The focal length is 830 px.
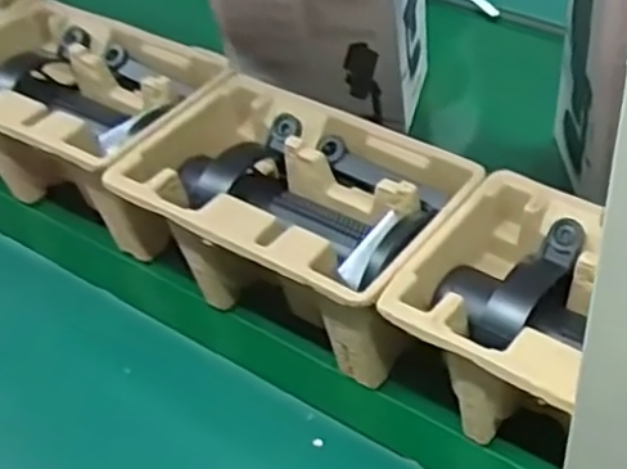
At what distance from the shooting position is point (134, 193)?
0.568m

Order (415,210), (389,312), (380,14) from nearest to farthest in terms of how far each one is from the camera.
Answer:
(389,312) → (415,210) → (380,14)

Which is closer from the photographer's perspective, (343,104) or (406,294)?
(406,294)

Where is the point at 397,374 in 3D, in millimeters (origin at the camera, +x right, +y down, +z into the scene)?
(58, 96, 564)

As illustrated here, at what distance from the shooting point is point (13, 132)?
0.625 meters

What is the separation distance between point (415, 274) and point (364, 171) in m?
0.134

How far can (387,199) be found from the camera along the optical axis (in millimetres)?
552

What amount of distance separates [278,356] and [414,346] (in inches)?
4.17

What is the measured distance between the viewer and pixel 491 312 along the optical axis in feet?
1.530

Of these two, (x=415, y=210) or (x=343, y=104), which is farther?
(x=343, y=104)

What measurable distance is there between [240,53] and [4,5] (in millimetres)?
231

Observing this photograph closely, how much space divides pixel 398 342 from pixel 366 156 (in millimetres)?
132

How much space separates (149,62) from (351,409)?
0.328 meters

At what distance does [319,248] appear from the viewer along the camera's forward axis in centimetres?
51.4

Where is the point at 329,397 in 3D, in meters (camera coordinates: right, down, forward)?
(0.011, 0.113, 0.571)

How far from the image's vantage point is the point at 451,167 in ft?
1.799

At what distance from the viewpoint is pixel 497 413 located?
48.8 cm

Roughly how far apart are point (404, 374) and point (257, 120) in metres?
0.216

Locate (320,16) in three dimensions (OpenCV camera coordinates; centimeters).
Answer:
(0.9, -17.0, 69.4)

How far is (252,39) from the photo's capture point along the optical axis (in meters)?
0.716

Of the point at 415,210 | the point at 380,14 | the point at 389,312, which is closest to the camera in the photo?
the point at 389,312

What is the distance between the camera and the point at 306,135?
1.989ft

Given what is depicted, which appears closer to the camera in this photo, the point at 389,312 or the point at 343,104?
the point at 389,312
